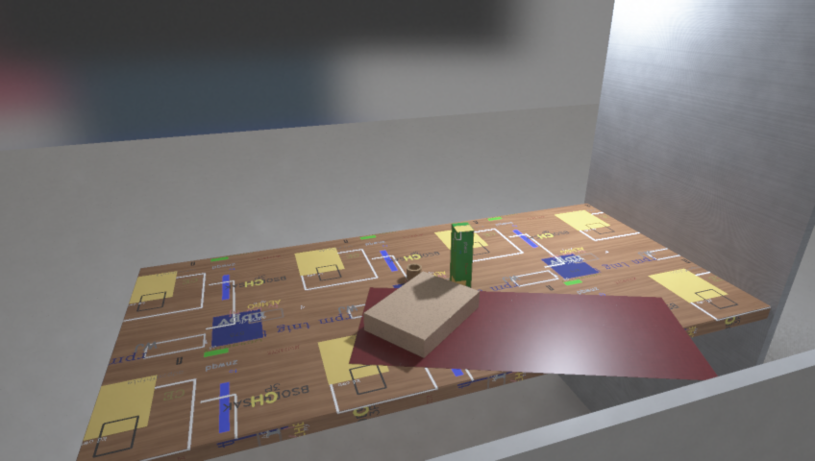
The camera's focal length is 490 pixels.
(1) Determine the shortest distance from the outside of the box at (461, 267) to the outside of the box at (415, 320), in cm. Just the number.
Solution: 1.3
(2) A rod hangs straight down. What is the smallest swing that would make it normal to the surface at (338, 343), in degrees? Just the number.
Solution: 0
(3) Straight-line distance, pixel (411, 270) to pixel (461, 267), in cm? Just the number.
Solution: 11.8
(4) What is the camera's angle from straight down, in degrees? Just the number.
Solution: 65
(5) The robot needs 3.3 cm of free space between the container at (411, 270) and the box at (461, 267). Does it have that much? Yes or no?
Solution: yes
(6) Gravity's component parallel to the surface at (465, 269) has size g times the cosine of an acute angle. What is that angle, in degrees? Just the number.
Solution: 0
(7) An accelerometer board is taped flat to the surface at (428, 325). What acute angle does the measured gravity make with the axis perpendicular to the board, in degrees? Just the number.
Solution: 0
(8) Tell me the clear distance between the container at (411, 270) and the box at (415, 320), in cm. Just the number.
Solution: 2.5
